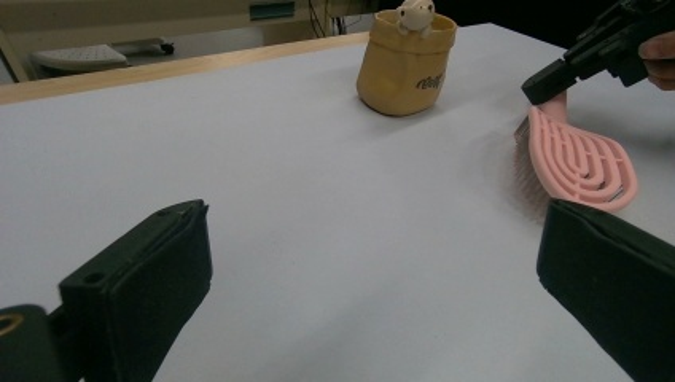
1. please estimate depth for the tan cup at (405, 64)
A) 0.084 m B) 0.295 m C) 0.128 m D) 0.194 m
B
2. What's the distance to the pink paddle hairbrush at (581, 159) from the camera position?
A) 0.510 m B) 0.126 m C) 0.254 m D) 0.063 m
C
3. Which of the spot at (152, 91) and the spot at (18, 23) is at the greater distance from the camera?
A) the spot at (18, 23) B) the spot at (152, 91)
A
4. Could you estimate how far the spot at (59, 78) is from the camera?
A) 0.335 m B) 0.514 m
A
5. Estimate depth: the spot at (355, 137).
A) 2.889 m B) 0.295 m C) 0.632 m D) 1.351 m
B
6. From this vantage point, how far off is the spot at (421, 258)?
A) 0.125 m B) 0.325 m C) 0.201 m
C
